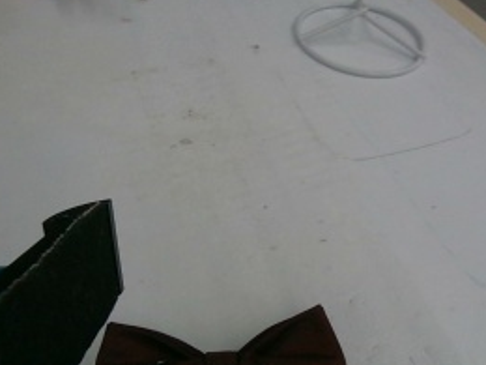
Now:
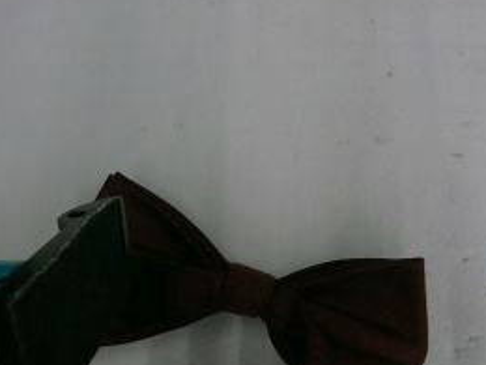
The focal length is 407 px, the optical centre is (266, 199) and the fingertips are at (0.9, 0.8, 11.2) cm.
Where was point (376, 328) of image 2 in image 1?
[309, 357]
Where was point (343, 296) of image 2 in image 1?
[281, 344]
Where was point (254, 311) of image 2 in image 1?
out of view
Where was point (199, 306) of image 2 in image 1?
out of view
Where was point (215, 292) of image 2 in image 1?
out of view
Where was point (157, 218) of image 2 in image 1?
[148, 341]
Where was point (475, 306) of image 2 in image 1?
[368, 326]
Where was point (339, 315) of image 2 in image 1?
[283, 357]
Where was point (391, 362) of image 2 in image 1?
out of view
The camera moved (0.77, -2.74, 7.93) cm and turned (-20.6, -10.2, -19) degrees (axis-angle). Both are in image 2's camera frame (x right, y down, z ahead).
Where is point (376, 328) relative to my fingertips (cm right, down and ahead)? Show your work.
Same point in image 1: (309, 357)
Lens distortion: small
Without the rotation = (309, 357) rotated by (20.6, 10.2, 19) degrees = (349, 224)
Parallax in y = 224 − 328 = -104 px
Pixels from centre = 224 − 199 = 25 px
Depth = (focal length × move down − pixels from centre × move ahead) / parallax = (407 × (-2.74) − 25 × 7.93) / (-104) = (-1115.18 − 198.25) / (-104) = -1313.43 / (-104) = 12.6 cm
Right of the camera = (x − centre x) × depth / focal length = (376 − 266) × 12.6 / 407 = 3.4 cm
Down from the camera = (y − centre y) × depth / focal length = (328 − 199) × 12.6 / 407 = 4.0 cm
Offset = (right, down, depth) − fingertips = (3.4, 4.0, 12.6) − (0.9, 0.8, 11.2) = (2.5, 3.2, 1.4) cm
Is that point where the fingertips would close? no
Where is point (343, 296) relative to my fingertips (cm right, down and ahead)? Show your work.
Same point in image 1: (281, 344)
Lens distortion: small
Without the rotation = (281, 344) rotated by (20.6, 10.2, 19) degrees = (328, 204)
Parallax in y = 204 − 296 = -92 px
Pixels from centre = 204 − 199 = 5 px
Depth = (focal length × move down − pixels from centre × move ahead) / parallax = (407 × (-2.74) − 5 × 7.93) / (-92) = (-1115.18 − 39.65) / (-92) = -1154.83 / (-92) = 12.6 cm
Right of the camera = (x − centre x) × depth / focal length = (343 − 266) × 12.6 / 407 = 2.4 cm
Down from the camera = (y − centre y) × depth / focal length = (296 − 199) × 12.6 / 407 = 3.0 cm
Offset = (right, down, depth) − fingertips = (2.4, 3.0, 12.6) − (0.9, 0.8, 11.2) = (1.5, 2.2, 1.4) cm
Is that point where the fingertips would close? no
